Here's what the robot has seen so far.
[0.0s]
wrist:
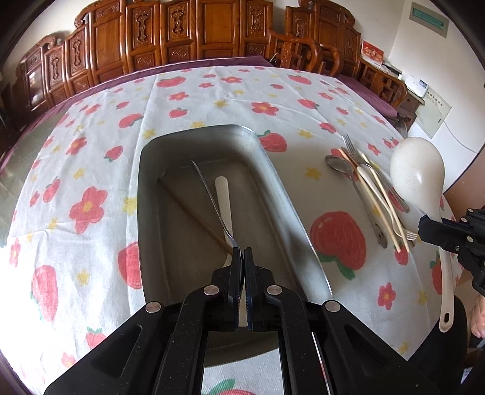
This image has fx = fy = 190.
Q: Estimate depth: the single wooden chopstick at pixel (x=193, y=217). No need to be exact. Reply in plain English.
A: The picture puts the single wooden chopstick at pixel (x=193, y=217) at a depth of 8in.
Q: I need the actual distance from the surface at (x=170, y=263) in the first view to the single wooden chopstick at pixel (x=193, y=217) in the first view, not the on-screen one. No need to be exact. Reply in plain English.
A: Measured in 3D, the distance from the surface at (x=170, y=263) in the first view to the single wooden chopstick at pixel (x=193, y=217) in the first view is 2in.
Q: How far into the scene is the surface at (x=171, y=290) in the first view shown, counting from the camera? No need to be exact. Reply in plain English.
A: The surface at (x=171, y=290) in the first view shown sits 6in from the camera.
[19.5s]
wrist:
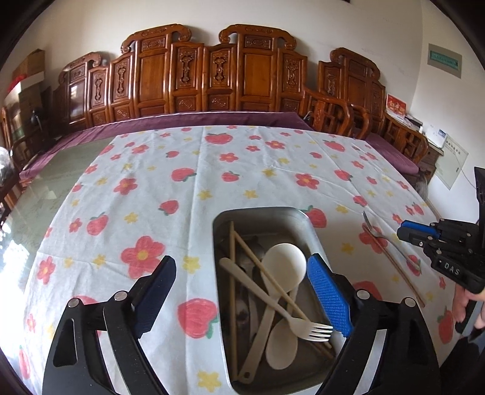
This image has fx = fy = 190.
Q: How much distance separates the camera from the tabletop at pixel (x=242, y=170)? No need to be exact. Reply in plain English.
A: From where the picture was taken, the tabletop at pixel (x=242, y=170) is about 15in away.
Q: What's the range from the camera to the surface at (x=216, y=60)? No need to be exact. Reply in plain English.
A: The distance from the camera to the surface at (x=216, y=60) is 36in.
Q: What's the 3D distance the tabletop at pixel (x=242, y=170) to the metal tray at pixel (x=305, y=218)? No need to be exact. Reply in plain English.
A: Measured point to point, the tabletop at pixel (x=242, y=170) and the metal tray at pixel (x=305, y=218) are 8in apart.
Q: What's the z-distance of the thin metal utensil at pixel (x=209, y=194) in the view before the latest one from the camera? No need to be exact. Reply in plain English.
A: From where the picture was taken, the thin metal utensil at pixel (x=209, y=194) in the view before the latest one is about 8in away.
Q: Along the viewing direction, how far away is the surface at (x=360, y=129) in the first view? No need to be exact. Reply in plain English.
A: The camera is separated from the surface at (x=360, y=129) in the first view by 13in.
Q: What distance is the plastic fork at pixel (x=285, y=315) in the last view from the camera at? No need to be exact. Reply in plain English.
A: Seen from the camera, the plastic fork at pixel (x=285, y=315) in the last view lies at a depth of 7in.
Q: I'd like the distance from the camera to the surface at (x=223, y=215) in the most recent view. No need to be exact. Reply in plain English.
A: The surface at (x=223, y=215) in the most recent view has a depth from the camera of 9in.
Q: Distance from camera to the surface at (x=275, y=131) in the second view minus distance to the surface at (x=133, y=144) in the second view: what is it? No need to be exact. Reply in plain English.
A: Behind the surface at (x=133, y=144) in the second view, at a greater camera distance, sits the surface at (x=275, y=131) in the second view, by 4in.
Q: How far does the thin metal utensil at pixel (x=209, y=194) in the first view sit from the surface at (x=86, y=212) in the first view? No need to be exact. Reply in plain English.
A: A straight line from the surface at (x=86, y=212) in the first view to the thin metal utensil at pixel (x=209, y=194) in the first view would be 7in long.
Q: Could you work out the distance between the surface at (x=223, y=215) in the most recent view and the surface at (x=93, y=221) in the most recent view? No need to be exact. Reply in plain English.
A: The direct distance between the surface at (x=223, y=215) in the most recent view and the surface at (x=93, y=221) in the most recent view works out to 10in.
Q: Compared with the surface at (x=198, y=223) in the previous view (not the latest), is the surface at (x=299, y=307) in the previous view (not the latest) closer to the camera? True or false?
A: true
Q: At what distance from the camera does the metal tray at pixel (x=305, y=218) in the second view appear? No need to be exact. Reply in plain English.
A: In camera coordinates, the metal tray at pixel (x=305, y=218) in the second view has a depth of 9in.
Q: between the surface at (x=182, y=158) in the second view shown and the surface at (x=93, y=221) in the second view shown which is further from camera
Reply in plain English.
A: Of the two, the surface at (x=182, y=158) in the second view shown and the surface at (x=93, y=221) in the second view shown, the farther is the surface at (x=182, y=158) in the second view shown.
